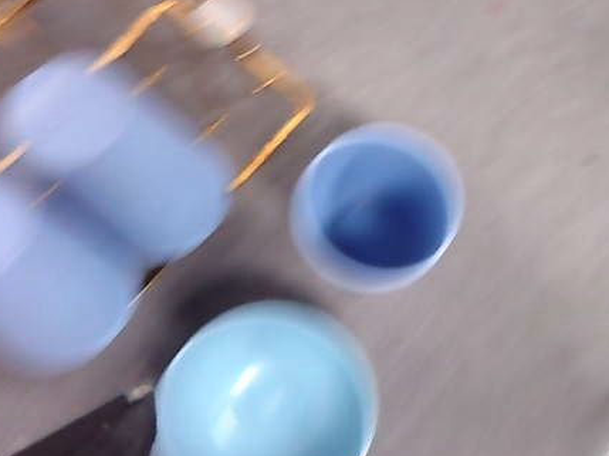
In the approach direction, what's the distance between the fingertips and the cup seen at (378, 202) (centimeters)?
27.3 centimeters

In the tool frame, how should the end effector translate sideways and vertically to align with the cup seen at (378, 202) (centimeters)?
left by 1.4 centimeters, down by 4.2 centimeters

